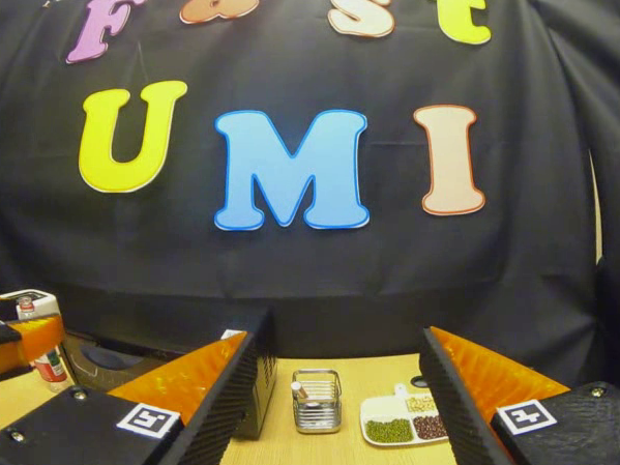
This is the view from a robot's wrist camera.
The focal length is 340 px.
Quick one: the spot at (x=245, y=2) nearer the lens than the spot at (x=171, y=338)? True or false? False
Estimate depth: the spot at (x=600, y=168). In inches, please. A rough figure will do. 23 inches
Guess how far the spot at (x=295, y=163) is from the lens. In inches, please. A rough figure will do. 28 inches
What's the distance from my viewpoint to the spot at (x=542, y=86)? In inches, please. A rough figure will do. 26 inches
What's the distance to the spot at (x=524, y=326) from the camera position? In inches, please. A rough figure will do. 27 inches
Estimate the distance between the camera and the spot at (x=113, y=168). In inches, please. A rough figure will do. 28 inches
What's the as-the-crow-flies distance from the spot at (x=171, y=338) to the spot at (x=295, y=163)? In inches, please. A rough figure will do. 19 inches
